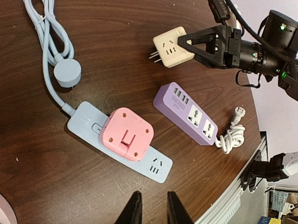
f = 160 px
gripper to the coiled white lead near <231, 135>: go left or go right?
right
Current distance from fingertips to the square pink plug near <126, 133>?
11.5 centimeters
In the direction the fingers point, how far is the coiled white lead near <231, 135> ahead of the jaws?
26.3 centimeters
